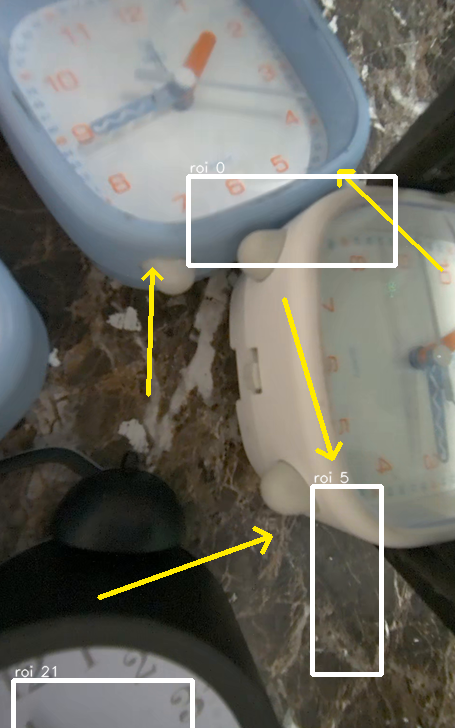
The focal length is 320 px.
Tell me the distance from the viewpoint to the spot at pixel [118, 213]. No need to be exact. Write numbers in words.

eight centimetres

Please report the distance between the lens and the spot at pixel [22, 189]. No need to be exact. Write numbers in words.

ten centimetres

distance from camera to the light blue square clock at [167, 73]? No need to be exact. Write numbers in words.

nine centimetres

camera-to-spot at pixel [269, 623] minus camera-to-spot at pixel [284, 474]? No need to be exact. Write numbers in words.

three centimetres

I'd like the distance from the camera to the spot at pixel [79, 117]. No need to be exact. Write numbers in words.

eight centimetres

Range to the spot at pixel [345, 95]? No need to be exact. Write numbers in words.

ten centimetres

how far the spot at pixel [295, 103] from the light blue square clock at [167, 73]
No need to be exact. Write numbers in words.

four centimetres

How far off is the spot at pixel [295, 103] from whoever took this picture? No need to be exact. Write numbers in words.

ten centimetres

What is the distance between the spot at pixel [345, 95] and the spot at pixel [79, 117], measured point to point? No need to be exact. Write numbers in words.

seven centimetres

